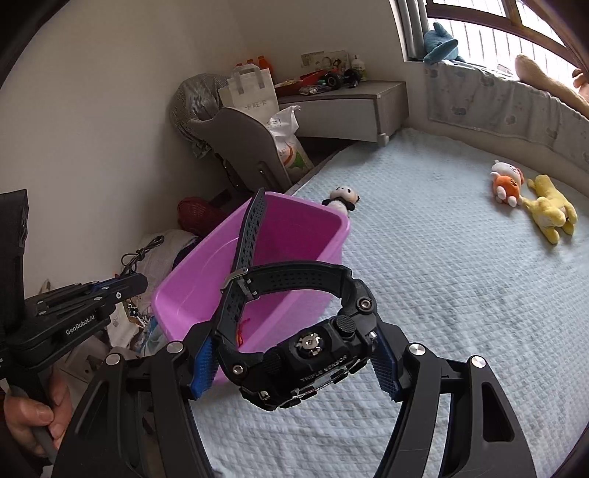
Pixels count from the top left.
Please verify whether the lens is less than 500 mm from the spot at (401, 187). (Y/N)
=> N.
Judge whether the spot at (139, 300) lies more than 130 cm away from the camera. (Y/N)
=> N.
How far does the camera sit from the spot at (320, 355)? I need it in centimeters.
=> 8 cm.
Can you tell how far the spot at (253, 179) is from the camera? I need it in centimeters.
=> 98 cm.
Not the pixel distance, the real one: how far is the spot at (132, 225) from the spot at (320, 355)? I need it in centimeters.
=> 137 cm.
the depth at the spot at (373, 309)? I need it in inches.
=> 4 in.
